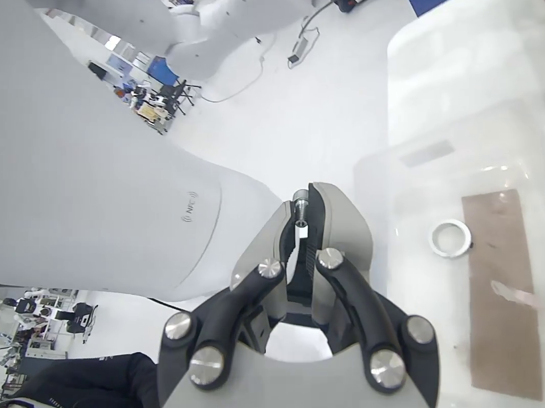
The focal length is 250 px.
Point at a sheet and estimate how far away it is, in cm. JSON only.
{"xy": [503, 344], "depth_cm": 23.9}
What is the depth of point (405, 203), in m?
0.36
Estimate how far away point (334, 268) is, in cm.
8.5
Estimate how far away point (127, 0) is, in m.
0.33
